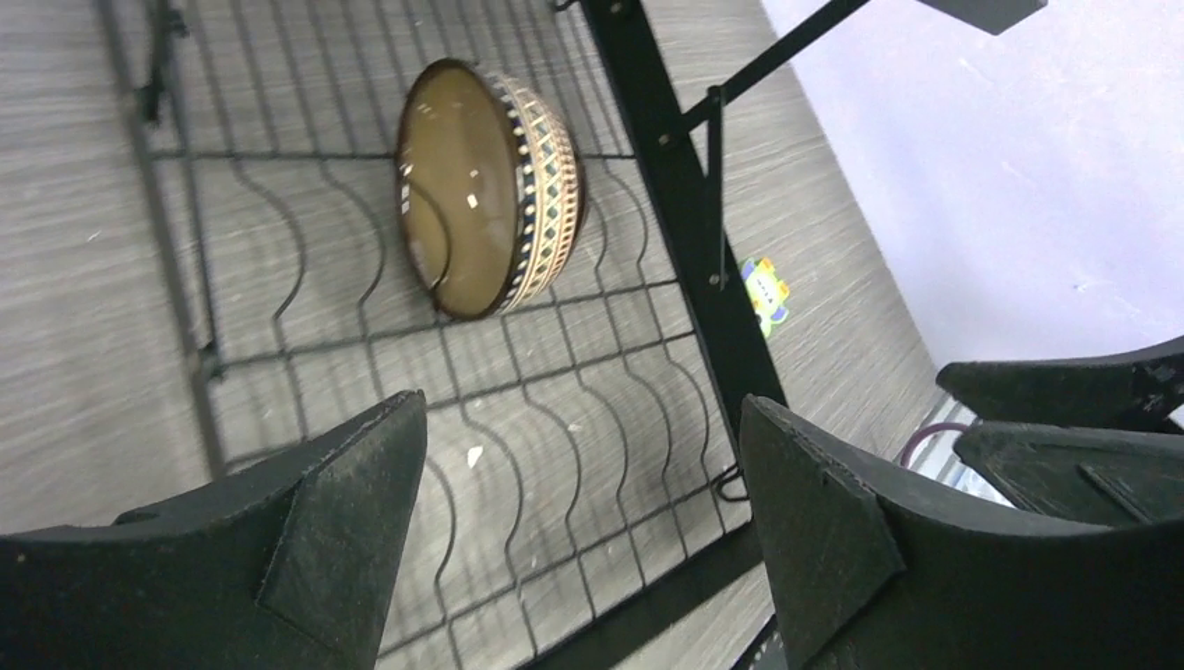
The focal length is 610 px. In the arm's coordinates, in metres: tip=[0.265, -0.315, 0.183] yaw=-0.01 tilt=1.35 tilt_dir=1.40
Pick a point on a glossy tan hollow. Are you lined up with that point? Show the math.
Glossy tan hollow: pixel (475, 212)
Spot straight below the gripper: (373, 499)
Gap right in the image ~ 0.016 m
Gap up in the image ~ 0.135 m
Image right, in the arm's axes = (cos(yaw), sin(yaw)) = (cos(-0.01), sin(-0.01)) = (1.000, -0.010)
Image up, in the arm's axes = (-sin(yaw), cos(yaw)) = (0.010, 1.000)
Move = gap right * image right + gap up * image up = 0.016 * (1.000, -0.010) + 0.135 * (0.010, 1.000) = (0.017, 0.135) m
Goal = tip + move = (0.265, -0.315) + (0.017, 0.135) = (0.282, -0.180) m
Length of the move = sqrt(0.017**2 + 0.135**2) = 0.136 m
Lined up (within 0.02 m)? 0.136 >= 0.02, so no
